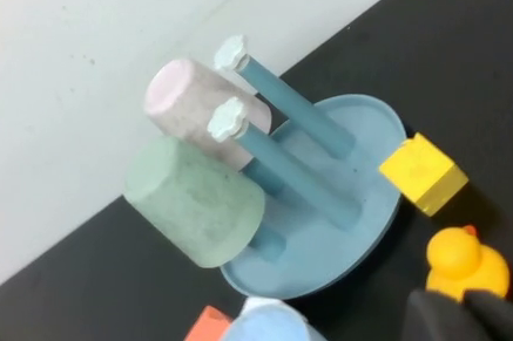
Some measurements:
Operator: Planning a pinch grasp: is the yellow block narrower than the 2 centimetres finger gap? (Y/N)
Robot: N.
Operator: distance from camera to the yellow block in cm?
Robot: The camera is 40 centimetres from the yellow block.
